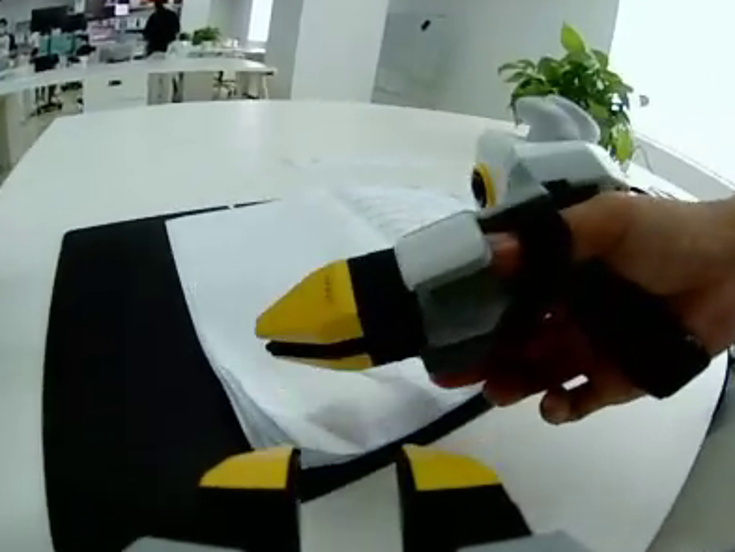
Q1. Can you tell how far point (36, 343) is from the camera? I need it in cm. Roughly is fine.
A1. I'd estimate 20cm.

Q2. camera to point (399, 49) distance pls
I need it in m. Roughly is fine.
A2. Around 3.30m.

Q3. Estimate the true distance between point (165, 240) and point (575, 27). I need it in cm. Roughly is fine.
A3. ~294cm

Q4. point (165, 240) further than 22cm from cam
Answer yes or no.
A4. yes

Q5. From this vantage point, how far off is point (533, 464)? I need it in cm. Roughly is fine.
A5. Estimated at 20cm.

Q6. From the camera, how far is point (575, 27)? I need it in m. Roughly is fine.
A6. 2.07m, roughly.

